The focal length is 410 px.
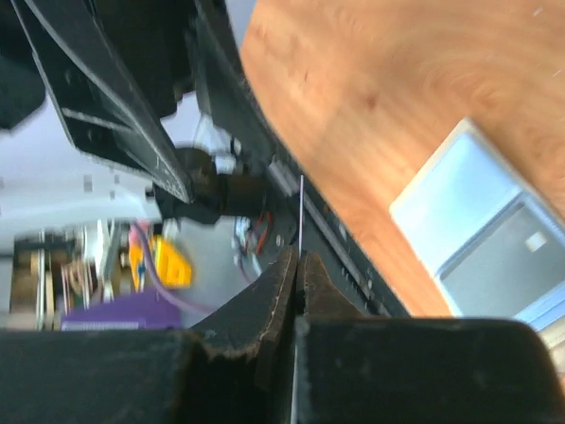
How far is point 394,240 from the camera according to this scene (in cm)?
35.5

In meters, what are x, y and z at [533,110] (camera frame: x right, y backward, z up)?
(0.167, -0.254, 0.068)

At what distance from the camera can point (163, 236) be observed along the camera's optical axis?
0.926 m

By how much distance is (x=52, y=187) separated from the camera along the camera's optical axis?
1.472ft

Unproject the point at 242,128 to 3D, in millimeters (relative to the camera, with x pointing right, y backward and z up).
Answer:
(-20, -210, 43)

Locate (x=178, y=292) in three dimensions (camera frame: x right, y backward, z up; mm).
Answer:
(-202, -818, -159)

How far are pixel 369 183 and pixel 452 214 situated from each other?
10.7 centimetres

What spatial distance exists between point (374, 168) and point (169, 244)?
0.581 m

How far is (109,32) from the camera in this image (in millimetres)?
198

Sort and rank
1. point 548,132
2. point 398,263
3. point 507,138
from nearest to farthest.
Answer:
point 548,132 < point 507,138 < point 398,263

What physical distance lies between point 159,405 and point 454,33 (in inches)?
13.93

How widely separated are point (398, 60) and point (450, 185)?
0.137 metres

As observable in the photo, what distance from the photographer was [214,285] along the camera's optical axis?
2.279 feet

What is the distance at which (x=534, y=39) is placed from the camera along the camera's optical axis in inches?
10.08

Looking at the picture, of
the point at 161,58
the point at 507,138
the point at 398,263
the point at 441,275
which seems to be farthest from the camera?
the point at 398,263

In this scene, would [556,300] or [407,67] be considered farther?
[407,67]

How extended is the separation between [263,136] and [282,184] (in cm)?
32.1

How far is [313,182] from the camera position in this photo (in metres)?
0.468

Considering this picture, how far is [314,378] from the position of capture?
3.1 centimetres

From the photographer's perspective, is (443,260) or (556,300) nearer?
(556,300)

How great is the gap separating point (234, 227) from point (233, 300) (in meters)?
0.543

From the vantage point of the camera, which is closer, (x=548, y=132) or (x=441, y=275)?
(x=548, y=132)

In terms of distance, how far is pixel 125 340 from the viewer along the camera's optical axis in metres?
0.034
